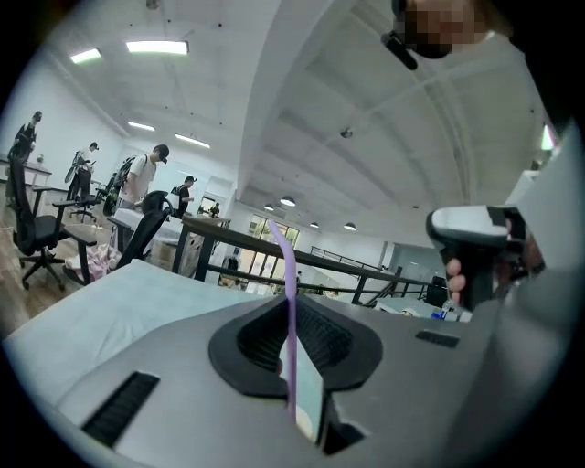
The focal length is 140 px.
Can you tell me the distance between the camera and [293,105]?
2280mm

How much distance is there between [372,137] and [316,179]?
2.923 m

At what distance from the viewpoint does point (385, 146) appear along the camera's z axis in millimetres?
2474

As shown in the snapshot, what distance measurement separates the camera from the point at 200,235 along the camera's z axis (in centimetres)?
70.9

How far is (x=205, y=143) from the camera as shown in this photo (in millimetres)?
3338

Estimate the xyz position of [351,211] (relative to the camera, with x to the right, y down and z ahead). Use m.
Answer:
(3.280, -0.963, 7.106)

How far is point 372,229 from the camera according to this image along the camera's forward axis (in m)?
5.814

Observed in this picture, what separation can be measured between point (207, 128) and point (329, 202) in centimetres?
614.7

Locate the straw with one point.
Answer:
(289,292)

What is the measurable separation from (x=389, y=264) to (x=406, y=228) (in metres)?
1.937

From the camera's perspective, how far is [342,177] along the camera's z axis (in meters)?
4.508

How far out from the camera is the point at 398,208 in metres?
4.896

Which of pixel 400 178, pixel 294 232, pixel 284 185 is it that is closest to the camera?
pixel 400 178

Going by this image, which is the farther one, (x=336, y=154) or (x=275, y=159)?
(x=275, y=159)

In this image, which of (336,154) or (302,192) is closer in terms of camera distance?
(336,154)

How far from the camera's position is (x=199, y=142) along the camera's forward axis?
3.265m

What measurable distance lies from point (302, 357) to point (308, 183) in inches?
234.16

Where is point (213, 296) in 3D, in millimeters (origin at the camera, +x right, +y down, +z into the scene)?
(-334, 291, 515)
